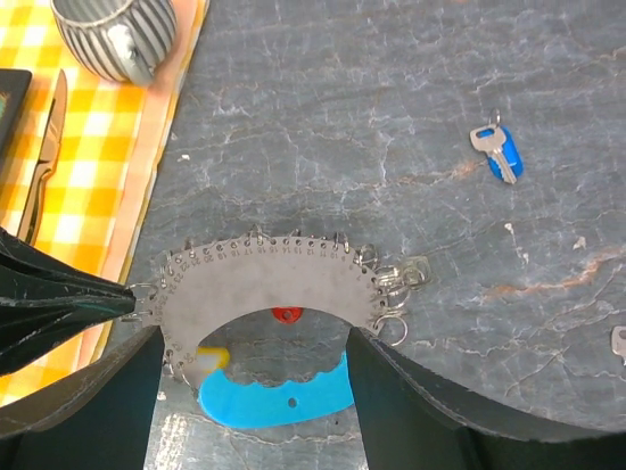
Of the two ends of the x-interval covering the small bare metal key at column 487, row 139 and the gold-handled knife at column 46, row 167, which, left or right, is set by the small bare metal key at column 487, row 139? right
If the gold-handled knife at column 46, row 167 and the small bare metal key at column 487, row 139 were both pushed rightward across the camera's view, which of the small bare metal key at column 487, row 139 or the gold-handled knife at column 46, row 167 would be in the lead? the small bare metal key
